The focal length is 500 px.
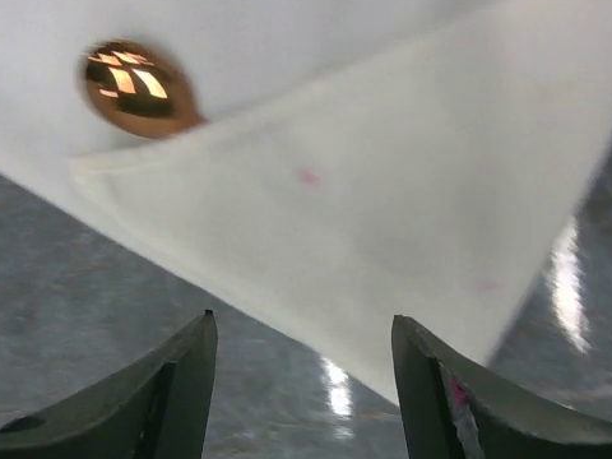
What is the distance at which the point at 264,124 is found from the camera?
8.92 inches

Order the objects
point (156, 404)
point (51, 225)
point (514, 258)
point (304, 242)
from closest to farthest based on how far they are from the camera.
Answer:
1. point (156, 404)
2. point (514, 258)
3. point (304, 242)
4. point (51, 225)

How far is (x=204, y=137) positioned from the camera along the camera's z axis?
236mm

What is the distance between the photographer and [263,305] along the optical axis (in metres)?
0.238

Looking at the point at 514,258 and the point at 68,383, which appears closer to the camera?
the point at 514,258

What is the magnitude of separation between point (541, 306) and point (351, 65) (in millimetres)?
126

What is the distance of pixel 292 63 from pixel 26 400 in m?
0.258

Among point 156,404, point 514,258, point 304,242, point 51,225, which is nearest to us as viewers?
point 156,404

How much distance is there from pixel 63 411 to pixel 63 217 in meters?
0.217

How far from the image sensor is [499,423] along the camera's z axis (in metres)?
0.069

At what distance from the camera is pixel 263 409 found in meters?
0.248

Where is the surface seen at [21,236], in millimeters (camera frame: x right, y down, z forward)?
(-163, 4, 284)

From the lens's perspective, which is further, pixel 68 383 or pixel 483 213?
pixel 68 383

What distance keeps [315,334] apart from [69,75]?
7.11 inches

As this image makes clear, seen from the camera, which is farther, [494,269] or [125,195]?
[125,195]

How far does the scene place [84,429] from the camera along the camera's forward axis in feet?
0.225

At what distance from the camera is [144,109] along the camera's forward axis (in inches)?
8.94

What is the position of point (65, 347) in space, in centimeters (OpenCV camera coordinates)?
(-14.0, 6.9, 28.5)

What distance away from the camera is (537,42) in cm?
18.7

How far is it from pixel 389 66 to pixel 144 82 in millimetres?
107

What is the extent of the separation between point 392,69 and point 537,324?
0.119 metres

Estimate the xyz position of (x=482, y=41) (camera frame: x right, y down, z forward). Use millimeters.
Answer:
(67, -72, 193)

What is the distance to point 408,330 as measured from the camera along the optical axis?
0.127 m
